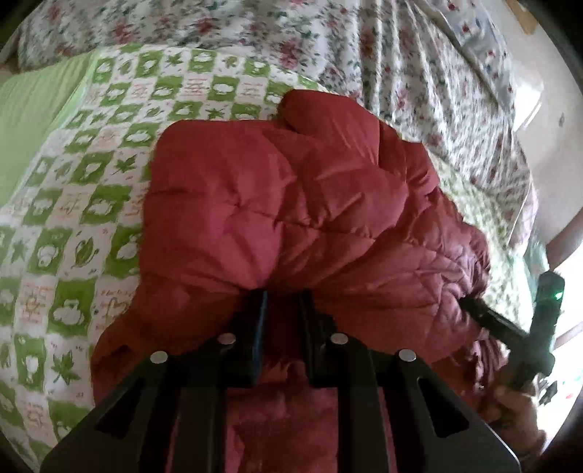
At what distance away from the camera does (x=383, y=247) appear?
135 millimetres

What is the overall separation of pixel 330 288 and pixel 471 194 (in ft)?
2.17

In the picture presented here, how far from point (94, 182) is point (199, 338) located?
0.18 m

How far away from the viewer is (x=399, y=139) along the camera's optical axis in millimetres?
267

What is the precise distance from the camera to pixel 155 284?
9.6 cm

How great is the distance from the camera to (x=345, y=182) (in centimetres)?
13.8

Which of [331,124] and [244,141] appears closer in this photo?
[244,141]

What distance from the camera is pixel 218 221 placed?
0.11m

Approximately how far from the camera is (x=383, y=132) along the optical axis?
0.26 m

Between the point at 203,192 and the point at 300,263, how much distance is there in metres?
0.07

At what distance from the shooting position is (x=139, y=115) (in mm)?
209

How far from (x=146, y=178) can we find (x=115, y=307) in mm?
121

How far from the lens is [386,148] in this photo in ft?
0.84

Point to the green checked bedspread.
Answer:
[73,218]

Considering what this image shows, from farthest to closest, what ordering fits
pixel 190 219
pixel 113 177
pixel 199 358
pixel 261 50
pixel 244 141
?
pixel 261 50, pixel 113 177, pixel 244 141, pixel 190 219, pixel 199 358

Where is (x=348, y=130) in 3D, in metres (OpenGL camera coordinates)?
(0.077, 0.122, -0.227)

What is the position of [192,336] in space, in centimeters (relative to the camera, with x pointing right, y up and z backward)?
(-4.1, -4.6, -9.3)

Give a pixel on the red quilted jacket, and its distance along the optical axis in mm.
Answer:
(284, 203), 129 mm

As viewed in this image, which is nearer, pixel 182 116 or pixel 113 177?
pixel 113 177
